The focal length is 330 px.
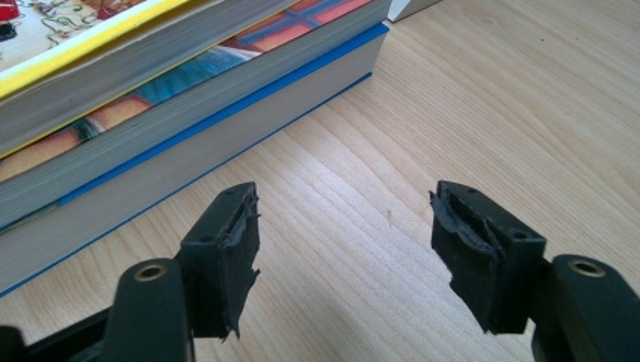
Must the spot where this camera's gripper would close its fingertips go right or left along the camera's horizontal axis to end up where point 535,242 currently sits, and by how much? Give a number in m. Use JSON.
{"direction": "right", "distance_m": 0.035}

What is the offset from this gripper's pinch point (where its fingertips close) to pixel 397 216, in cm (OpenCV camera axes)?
(3.1, 1.1, 5.3)

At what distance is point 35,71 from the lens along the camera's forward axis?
0.093 m

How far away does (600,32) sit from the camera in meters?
0.277

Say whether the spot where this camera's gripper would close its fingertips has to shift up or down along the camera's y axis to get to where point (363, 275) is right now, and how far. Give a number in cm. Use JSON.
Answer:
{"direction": "down", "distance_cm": 3.6}

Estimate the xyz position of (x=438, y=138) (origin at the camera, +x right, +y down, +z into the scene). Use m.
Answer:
(0.071, -0.026, 0.195)

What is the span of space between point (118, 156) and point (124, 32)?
0.043m

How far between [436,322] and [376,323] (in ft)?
0.089

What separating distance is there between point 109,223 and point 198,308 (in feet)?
0.311

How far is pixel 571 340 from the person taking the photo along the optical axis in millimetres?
54

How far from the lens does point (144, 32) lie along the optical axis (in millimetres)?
107

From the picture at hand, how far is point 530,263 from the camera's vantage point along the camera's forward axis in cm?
6.8

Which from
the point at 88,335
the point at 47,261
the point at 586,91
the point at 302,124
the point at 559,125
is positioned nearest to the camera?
the point at 88,335

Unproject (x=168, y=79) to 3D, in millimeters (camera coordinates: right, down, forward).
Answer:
(-56, -38, 122)

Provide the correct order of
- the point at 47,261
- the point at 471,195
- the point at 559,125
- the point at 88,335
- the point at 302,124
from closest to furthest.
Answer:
1. the point at 88,335
2. the point at 471,195
3. the point at 47,261
4. the point at 302,124
5. the point at 559,125

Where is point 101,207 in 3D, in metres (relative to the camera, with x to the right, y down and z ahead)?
(-0.086, 0.010, 0.129)

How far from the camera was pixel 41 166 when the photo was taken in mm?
102

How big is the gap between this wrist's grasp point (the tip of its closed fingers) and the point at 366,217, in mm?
53

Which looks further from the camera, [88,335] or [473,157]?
[473,157]

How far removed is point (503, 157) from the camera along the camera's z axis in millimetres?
193

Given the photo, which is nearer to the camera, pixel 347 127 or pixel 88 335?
pixel 88 335

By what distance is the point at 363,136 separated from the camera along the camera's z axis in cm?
18.8

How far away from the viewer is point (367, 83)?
0.210 meters

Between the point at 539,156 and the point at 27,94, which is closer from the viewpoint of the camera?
the point at 27,94

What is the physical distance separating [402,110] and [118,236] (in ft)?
0.543

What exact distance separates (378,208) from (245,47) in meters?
0.097

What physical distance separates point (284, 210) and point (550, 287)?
4.47 inches
